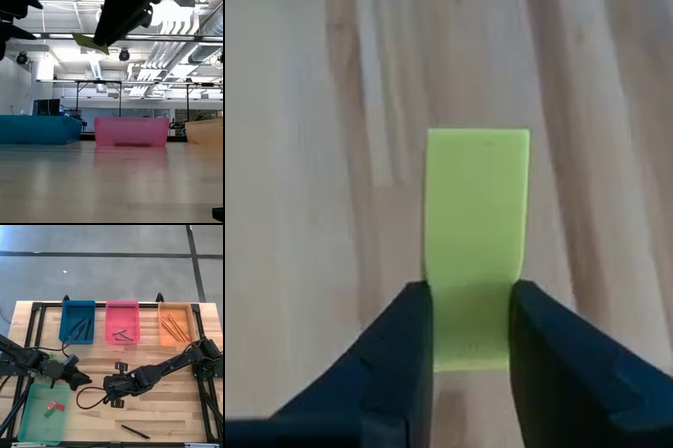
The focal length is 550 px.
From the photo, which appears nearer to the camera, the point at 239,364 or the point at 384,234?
the point at 239,364

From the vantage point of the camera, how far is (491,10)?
27.6cm

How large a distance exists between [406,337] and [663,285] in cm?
21.1

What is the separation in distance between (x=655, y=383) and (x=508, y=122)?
0.683ft

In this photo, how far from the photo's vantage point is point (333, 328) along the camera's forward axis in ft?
0.752

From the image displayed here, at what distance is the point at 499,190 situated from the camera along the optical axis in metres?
0.093

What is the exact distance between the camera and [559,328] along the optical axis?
84 mm

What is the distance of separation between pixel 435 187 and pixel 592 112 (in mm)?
203

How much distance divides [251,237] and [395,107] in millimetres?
88

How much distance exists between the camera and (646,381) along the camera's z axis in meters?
0.068

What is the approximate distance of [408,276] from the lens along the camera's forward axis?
0.788 ft

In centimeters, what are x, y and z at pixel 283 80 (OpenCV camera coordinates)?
(-7.7, -6.7, 24.9)

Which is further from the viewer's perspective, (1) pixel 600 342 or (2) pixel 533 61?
(2) pixel 533 61

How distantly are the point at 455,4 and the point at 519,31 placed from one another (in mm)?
35

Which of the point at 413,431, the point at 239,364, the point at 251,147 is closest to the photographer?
the point at 413,431

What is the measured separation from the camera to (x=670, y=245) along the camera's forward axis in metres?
0.267

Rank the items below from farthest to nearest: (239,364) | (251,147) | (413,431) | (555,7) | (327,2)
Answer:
1. (555,7)
2. (327,2)
3. (251,147)
4. (239,364)
5. (413,431)

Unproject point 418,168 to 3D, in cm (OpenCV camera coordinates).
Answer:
(-1.4, -2.6, 25.2)

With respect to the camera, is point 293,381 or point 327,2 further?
point 327,2

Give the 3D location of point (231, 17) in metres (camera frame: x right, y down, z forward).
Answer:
(-0.103, -0.097, 0.251)

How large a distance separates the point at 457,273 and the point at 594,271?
0.174m

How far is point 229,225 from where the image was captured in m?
0.230

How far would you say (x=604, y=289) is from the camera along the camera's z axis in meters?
0.256
